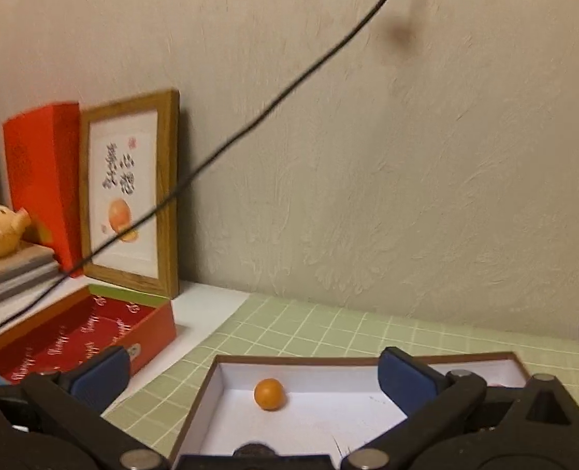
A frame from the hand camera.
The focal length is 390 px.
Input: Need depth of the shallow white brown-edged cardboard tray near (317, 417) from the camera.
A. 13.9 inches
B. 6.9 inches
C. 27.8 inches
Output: A
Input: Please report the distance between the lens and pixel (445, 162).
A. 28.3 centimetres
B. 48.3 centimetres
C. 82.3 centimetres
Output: B
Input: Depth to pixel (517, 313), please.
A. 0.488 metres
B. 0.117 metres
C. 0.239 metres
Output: A
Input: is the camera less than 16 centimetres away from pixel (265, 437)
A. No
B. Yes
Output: A
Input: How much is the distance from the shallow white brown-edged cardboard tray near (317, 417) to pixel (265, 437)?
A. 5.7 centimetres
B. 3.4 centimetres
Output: A
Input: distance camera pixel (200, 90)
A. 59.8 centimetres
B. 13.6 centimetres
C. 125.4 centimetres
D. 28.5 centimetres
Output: A
